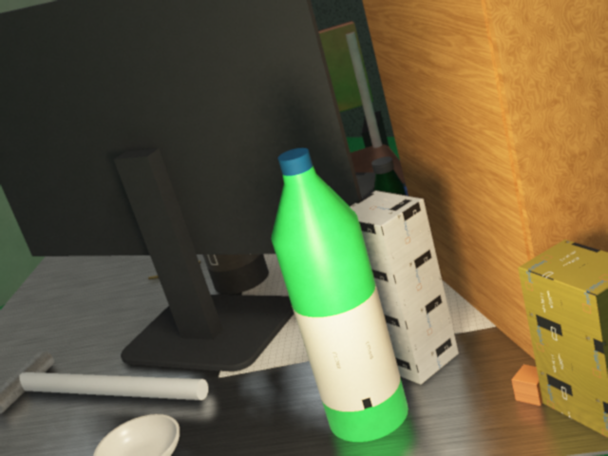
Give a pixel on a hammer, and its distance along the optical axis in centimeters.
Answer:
(95, 384), 111.3 centimeters

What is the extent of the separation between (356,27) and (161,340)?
2973 mm

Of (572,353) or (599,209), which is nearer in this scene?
(572,353)

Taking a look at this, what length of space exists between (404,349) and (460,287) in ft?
0.59

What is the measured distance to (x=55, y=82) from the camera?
109.7cm

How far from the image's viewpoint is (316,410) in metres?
0.97

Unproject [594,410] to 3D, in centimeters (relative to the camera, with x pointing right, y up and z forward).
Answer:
(27.4, -17.2, 81.0)

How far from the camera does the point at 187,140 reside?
3.428ft

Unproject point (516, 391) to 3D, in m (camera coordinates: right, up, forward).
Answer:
(0.220, -0.169, 0.888)

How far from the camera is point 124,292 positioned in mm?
1401

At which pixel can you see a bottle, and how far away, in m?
(336,304), 0.833 m

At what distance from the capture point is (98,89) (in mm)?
1070

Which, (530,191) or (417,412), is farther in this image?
(417,412)

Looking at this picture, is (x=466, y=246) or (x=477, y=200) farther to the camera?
(x=466, y=246)

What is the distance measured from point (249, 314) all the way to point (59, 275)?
19.87 inches

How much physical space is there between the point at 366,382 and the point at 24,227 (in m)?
0.64

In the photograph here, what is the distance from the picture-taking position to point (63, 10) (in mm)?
1035

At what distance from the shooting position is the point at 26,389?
3.854 ft

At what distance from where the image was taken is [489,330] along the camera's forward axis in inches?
40.32
